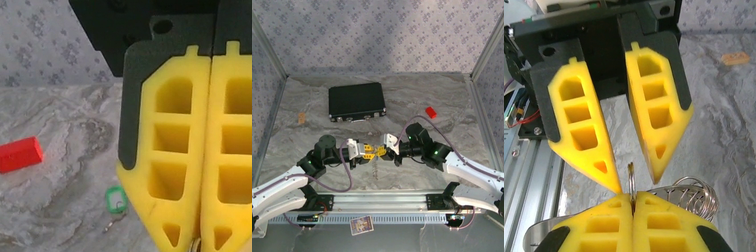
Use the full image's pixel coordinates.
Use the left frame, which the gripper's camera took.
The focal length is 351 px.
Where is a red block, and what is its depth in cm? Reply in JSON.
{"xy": [18, 153], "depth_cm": 48.4}
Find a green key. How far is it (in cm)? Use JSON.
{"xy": [116, 200], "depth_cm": 41.4}
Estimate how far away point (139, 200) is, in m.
0.097
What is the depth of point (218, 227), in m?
0.092
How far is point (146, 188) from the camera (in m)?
0.097
